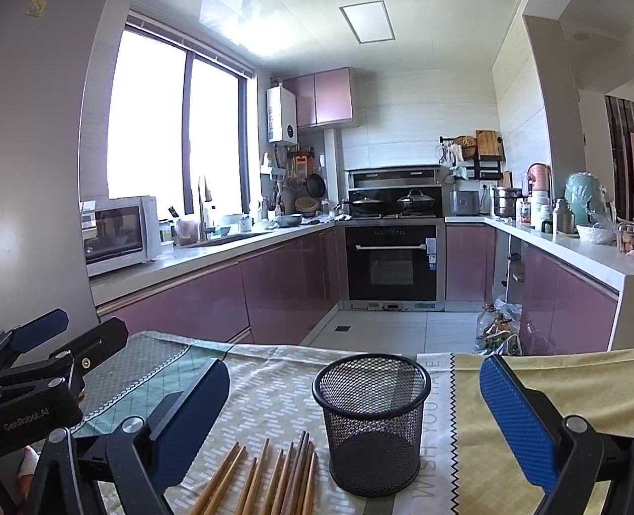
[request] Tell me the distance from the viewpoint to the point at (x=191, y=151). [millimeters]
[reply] 1976 millimeters.
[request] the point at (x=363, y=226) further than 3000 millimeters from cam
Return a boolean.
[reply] False
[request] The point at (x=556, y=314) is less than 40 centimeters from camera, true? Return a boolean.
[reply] False
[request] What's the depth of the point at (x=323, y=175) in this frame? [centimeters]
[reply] 312.2 centimeters.
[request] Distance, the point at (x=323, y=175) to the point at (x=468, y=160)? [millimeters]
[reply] 1466 millimeters.
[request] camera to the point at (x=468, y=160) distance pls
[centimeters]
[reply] 258.4 centimeters.
